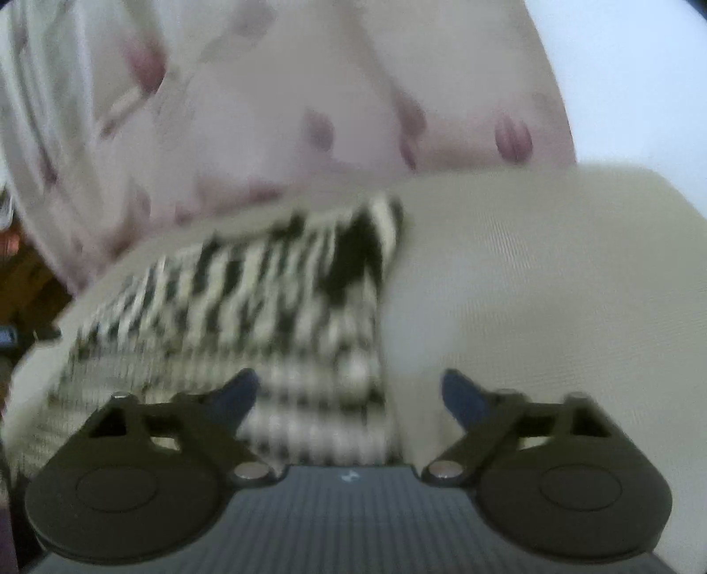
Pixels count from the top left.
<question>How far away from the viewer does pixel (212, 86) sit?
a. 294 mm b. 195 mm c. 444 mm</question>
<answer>c.</answer>
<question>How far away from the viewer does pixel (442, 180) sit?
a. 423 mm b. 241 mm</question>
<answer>a.</answer>
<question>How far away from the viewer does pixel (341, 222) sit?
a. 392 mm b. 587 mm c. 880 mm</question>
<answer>a.</answer>
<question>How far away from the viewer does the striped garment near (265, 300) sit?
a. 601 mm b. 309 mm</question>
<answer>b.</answer>
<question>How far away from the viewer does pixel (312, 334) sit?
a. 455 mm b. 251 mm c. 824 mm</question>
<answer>b.</answer>
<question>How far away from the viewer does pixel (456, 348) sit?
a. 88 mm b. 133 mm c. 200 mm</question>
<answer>c.</answer>
